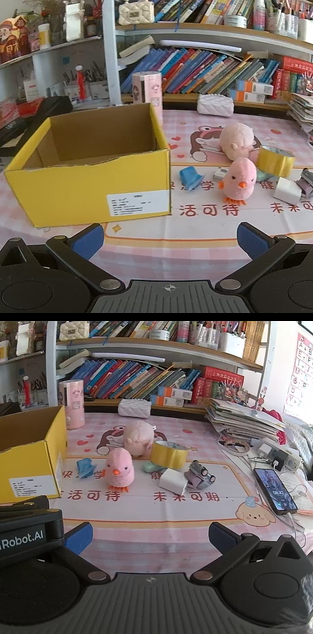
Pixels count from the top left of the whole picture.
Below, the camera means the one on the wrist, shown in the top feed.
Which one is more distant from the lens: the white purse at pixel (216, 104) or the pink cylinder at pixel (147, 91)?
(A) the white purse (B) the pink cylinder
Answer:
A
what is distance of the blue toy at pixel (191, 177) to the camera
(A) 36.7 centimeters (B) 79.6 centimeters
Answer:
A
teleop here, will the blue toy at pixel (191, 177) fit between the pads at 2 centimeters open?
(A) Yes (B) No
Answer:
B
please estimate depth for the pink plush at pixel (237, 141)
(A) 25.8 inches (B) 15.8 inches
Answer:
B
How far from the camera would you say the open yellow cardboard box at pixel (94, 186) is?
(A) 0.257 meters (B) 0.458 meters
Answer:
A
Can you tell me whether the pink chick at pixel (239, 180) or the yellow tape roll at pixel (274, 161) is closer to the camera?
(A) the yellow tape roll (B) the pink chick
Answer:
B
